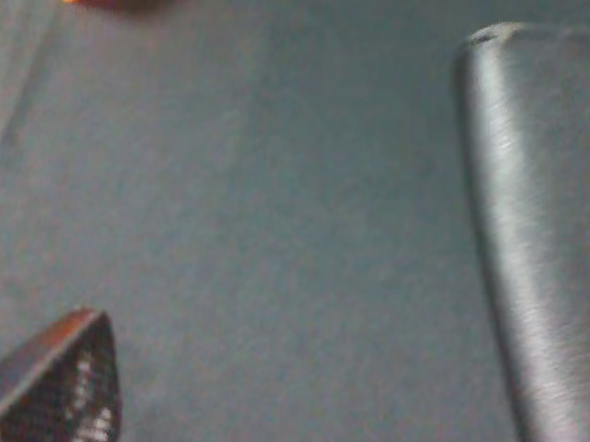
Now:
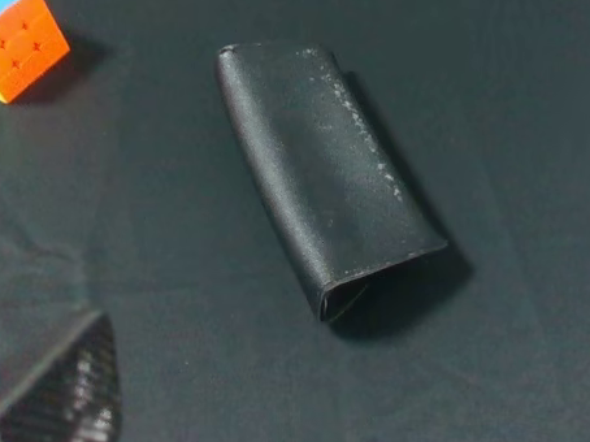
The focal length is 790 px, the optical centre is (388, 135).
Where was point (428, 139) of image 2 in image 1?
out of view
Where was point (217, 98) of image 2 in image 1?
[440, 86]
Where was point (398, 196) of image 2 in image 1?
out of view
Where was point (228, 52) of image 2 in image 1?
[491, 43]
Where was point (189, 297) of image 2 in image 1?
out of view
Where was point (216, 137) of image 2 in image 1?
[429, 181]
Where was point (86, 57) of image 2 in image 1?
out of view
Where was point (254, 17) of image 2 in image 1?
out of view
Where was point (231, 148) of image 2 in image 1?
[456, 219]
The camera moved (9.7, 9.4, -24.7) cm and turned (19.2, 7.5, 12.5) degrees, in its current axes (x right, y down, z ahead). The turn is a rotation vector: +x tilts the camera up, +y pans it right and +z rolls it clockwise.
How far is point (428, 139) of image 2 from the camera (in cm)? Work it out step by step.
In image 1: out of view, so can't triangulate
Depth ≈ 45.9 cm
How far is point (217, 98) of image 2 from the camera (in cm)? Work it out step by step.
In image 1: (440, 86)
Lens distortion: small
Without the rotation = (440, 86) rotated by (-19.2, -7.5, -12.5) degrees = (354, 356)
Disparity in y = 356 − 98 = 258 px
Pixels from centre = 356 − 135 = 221 px
Depth = (focal length × move down − pixels from centre × move ahead) / disparity = (790 × 9.4 − 221 × (-24.7)) / 258 = (7426 − (-5458.7)) / 258 = 12884.7 / 258 = 49.9 cm
